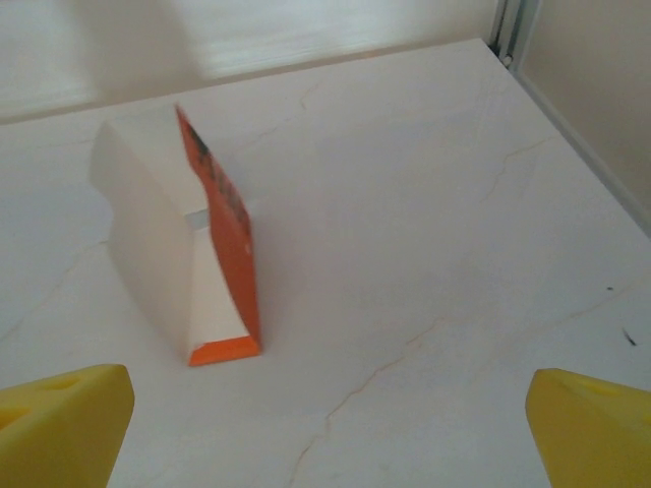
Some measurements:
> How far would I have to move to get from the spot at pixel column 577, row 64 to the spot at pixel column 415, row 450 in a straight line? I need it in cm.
44.4 cm
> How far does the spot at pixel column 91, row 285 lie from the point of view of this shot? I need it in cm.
33.6 cm
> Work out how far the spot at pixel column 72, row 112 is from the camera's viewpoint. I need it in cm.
52.5 cm
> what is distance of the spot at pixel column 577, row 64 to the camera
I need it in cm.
44.0 cm
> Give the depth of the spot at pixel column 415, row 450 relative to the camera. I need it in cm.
24.0 cm
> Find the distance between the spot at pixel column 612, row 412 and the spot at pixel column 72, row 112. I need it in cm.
63.0 cm
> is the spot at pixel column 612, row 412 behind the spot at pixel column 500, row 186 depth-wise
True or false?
false
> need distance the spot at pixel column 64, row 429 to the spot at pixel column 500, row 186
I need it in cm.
36.7 cm
